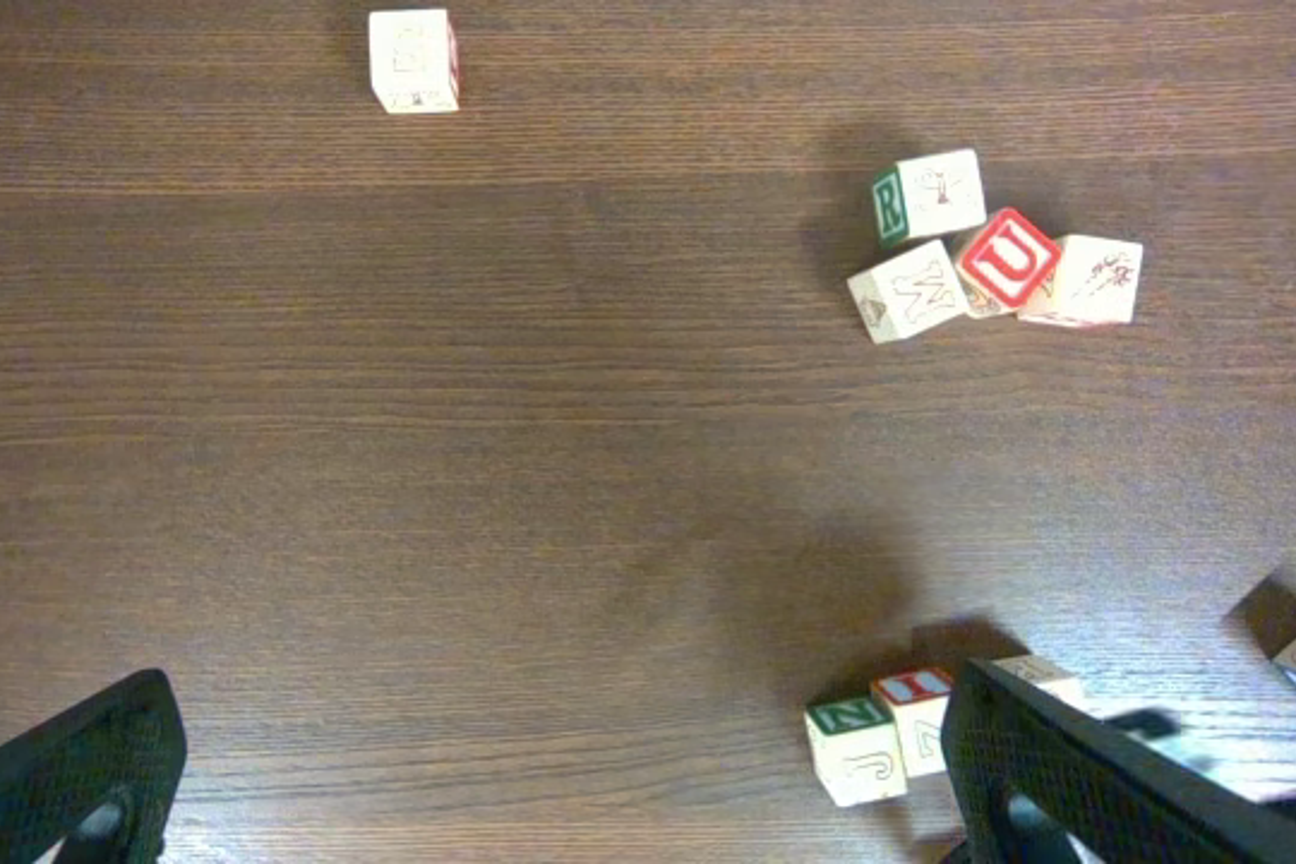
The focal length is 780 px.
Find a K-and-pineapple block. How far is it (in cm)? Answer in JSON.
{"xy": [927, 190], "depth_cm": 30.2}
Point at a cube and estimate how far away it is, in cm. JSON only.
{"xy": [414, 51], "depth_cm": 30.2}
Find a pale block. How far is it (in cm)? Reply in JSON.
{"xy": [910, 694], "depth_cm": 32.2}
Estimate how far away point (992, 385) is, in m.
0.336
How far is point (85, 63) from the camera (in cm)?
33.3
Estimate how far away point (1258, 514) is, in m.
0.337
